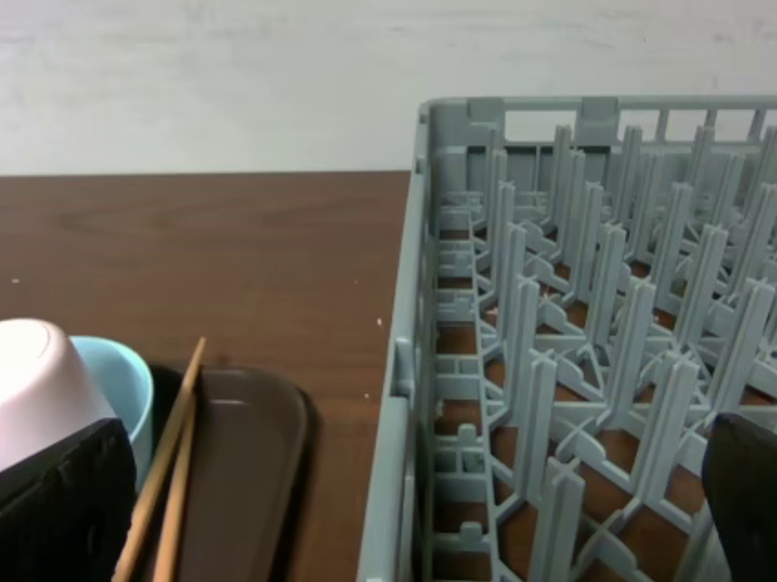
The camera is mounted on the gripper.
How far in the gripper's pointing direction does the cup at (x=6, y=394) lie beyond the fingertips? About 11.2 centimetres
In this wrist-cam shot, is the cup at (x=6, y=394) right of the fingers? No
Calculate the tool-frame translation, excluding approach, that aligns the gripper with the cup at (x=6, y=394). 15.6 centimetres to the left / 7.4 centimetres down
